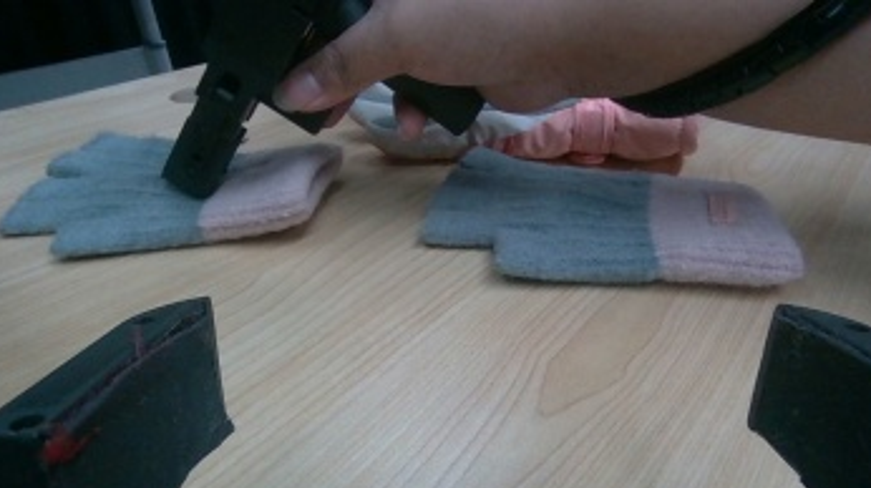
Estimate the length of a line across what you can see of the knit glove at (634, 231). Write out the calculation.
Actual size ≈ 15.4 cm
Edges: (431, 203), (800, 254)
Apparent size = √((800 − 431)² + (254 − 203)²) = 373 px
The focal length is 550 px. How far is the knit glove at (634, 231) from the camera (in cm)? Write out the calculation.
Depth = focal length × actual size ÷ apparent size = 550 × 15.4 ÷ 373 = 22.7 cm
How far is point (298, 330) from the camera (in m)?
0.202
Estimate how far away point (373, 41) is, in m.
0.213
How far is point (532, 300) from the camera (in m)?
0.214
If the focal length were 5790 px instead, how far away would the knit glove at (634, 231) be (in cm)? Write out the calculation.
Depth = focal length × actual size ÷ apparent size = 5790 × 15.4 ÷ 373 = 239.1 cm
